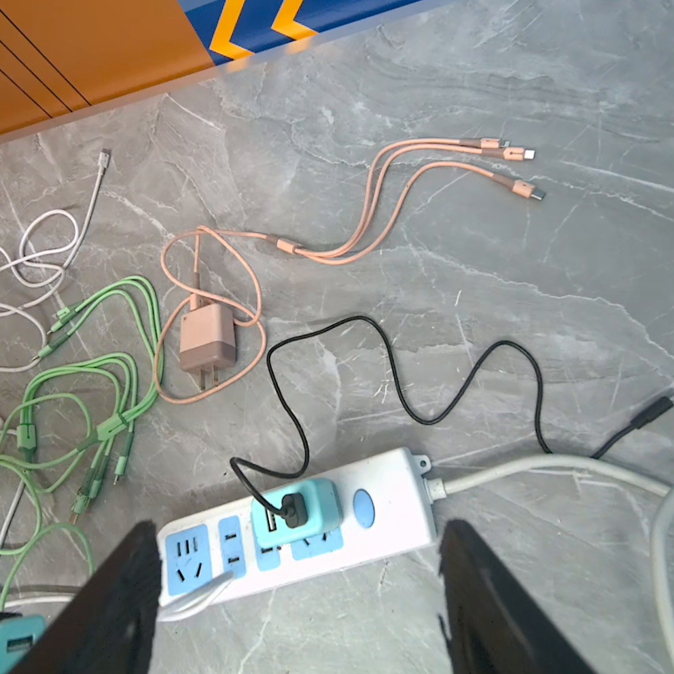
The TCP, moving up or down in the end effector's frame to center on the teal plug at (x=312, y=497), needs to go 11.8 centimeters down.
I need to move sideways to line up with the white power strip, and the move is 6.3 centimeters left.
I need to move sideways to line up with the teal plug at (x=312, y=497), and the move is 0.5 centimeters right.
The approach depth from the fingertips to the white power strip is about 13.8 centimeters.
